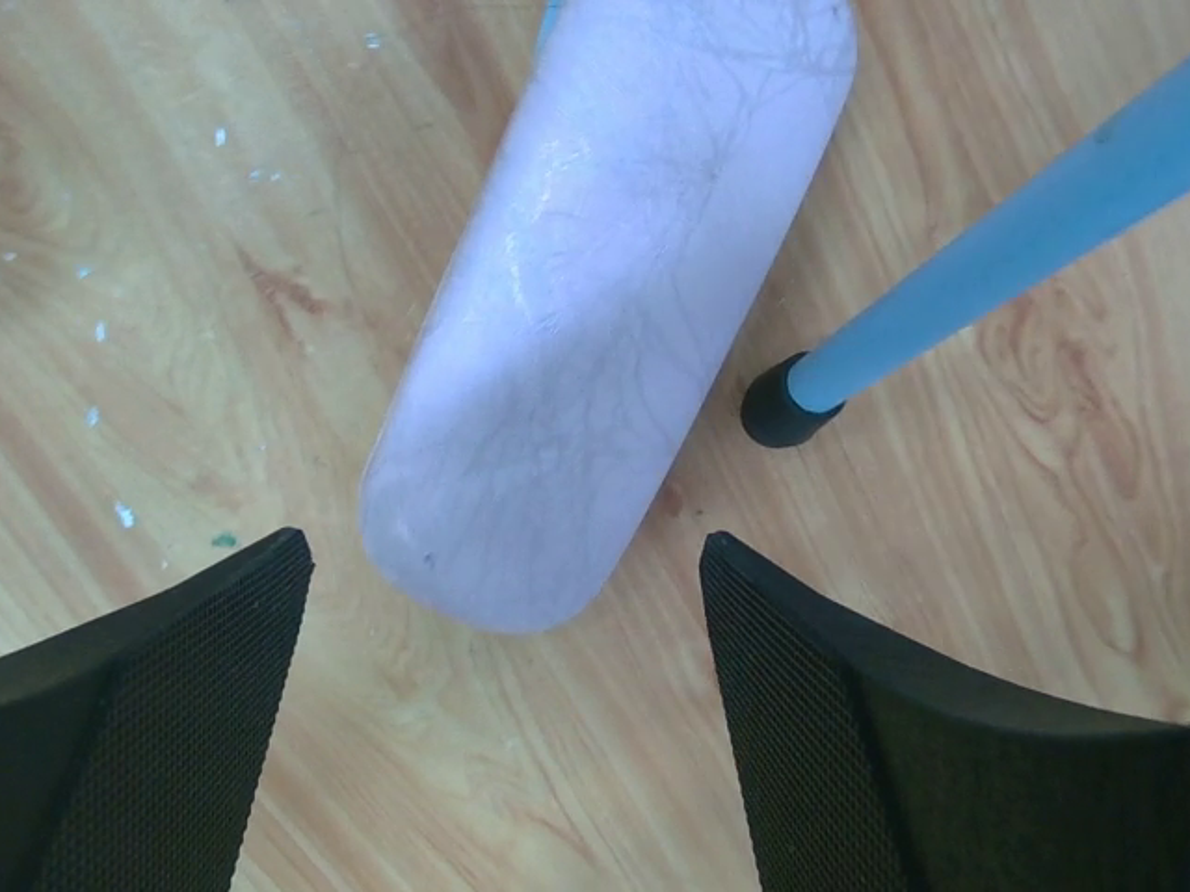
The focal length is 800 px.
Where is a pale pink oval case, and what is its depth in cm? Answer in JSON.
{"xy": [687, 93], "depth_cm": 15.0}
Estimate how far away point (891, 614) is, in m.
0.230
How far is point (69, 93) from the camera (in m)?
0.175
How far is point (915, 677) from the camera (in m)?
0.082
